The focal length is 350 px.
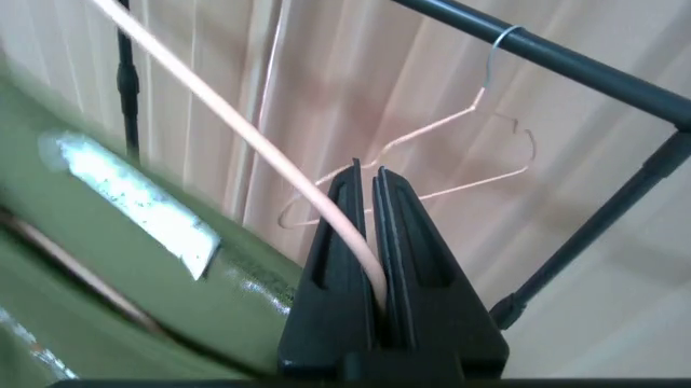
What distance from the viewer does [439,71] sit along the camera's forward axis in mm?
632

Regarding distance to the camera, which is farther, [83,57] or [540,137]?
[83,57]

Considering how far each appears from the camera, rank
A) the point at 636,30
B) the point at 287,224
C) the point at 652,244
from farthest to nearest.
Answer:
the point at 287,224 > the point at 652,244 > the point at 636,30

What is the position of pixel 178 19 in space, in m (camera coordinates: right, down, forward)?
(-0.358, -0.379, 0.750)

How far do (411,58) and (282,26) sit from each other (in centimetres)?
25.3

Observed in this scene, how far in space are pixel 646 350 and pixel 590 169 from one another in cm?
49.9

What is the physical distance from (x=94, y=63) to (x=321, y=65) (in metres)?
0.651

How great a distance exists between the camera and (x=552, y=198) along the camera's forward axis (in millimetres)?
689

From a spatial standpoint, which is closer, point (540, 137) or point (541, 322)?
point (540, 137)

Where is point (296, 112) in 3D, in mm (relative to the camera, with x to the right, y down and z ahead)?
(-102, -177, 761)

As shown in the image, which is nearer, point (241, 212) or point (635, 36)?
point (635, 36)

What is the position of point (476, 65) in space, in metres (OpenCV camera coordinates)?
(0.231, -0.223, 0.602)

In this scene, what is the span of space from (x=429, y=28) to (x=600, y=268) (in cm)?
62.1

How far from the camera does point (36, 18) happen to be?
0.884 metres

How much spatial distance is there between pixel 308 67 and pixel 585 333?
919mm

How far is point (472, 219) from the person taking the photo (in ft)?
2.554

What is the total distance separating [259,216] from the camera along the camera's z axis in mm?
1004

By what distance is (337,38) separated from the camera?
0.642 metres

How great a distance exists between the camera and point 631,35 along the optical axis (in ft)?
1.631

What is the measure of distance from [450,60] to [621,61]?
0.250m

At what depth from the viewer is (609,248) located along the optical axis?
27.91 inches

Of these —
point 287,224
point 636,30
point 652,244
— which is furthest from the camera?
point 287,224

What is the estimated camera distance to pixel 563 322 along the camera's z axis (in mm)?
866
